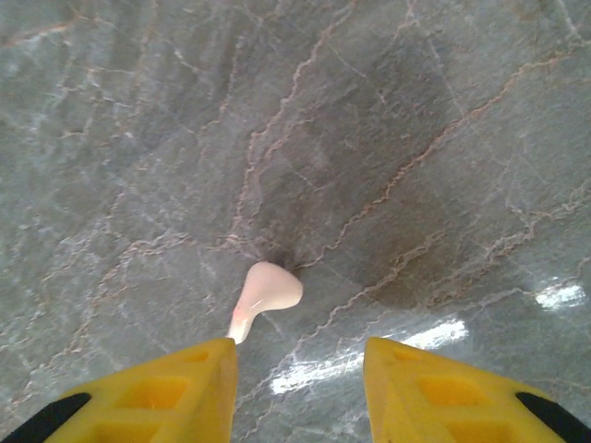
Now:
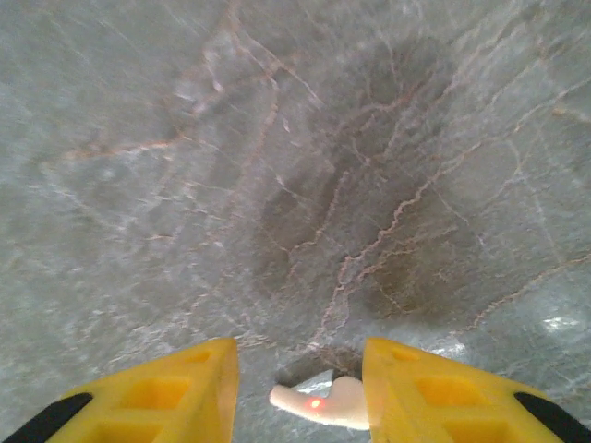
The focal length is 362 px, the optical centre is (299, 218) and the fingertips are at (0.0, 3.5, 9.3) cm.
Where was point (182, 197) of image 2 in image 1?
[87, 86]
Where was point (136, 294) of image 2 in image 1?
[57, 202]
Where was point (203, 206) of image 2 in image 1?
[109, 93]
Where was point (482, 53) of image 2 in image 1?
out of view
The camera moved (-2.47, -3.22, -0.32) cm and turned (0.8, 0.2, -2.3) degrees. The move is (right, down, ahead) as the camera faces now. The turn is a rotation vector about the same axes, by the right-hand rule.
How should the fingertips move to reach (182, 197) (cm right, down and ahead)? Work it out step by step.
In image 1: (87, 86)
Lens distortion: small
Corrected for the turn = (87, 86) rotated by (-0.8, -0.2, 2.3) degrees = (92, 83)
Disparity in y = 83 - 197 = -114 px
Pixels from centre = 83 - 218 = -135 px
Depth = (focal length * move down - pixels from centre * move ahead) / disparity = (362 * (-3.22) - (-135) * (-0.32)) / (-114) = (-1165.64 - 43.2) / (-114) = -1208.84 / (-114) = 10.6 cm
Right of the camera = (x - centre x) * depth / focal length = (182 - 299) * 10.6 / 362 = -3.4 cm
Down from the camera = (y - centre y) * depth / focal length = (197 - 218) * 10.6 / 362 = -0.6 cm
Offset = (right, down, depth) - fingertips = (-3.4, -0.6, 10.6) - (0.0, 3.5, 9.3) = (-3.4, -4.1, 1.3) cm
Is that point where the fingertips would close? no
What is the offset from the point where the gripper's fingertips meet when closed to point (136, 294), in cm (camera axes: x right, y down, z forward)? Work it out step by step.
In image 1: (57, 202)
Lens distortion: small
Corrected for the turn = (57, 202) rotated by (-0.8, -0.2, 2.3) degrees = (56, 197)
Disparity in y = 197 - 294 = -97 px
Pixels from centre = 197 - 218 = -21 px
Depth = (focal length * move down - pixels from centre * move ahead) / disparity = (362 * (-3.22) - (-21) * (-0.32)) / (-97) = (-1165.64 - 6.72) / (-97) = -1172.36 / (-97) = 12.1 cm
Right of the camera = (x - centre x) * depth / focal length = (136 - 299) * 12.1 / 362 = -5.4 cm
Down from the camera = (y - centre y) * depth / focal length = (294 - 218) * 12.1 / 362 = 2.5 cm
Offset = (right, down, depth) - fingertips = (-5.4, 2.5, 12.1) - (0.0, 3.5, 9.3) = (-5.4, -1.0, 2.8) cm
Is that point where the fingertips would close? no
